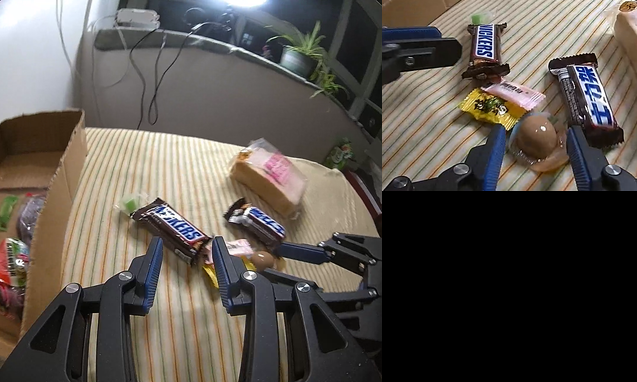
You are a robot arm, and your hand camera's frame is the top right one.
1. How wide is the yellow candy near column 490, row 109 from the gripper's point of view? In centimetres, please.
Best guess: 2.2 centimetres.
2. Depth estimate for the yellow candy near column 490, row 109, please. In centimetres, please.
The depth is 14.6 centimetres.
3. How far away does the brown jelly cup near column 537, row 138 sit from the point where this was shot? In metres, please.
Its depth is about 0.129 metres.
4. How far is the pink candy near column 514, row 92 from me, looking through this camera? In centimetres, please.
It's roughly 15.3 centimetres from the lens.
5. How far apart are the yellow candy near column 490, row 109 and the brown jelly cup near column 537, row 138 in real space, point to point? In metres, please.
Best guess: 0.041 metres.
